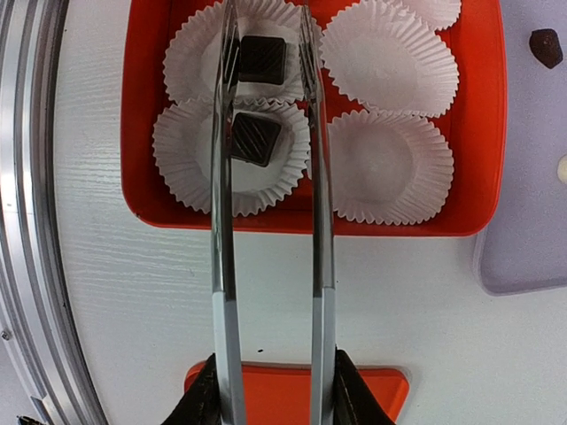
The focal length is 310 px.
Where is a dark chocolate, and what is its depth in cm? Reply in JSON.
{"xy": [254, 133], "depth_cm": 16.1}
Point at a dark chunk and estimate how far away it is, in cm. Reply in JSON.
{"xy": [262, 53], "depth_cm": 15.1}
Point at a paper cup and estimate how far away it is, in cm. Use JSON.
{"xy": [384, 57], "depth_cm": 15.5}
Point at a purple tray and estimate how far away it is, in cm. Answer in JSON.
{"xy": [520, 257], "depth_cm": 19.5}
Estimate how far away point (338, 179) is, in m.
0.174
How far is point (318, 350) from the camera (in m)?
0.076
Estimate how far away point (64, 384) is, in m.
0.210
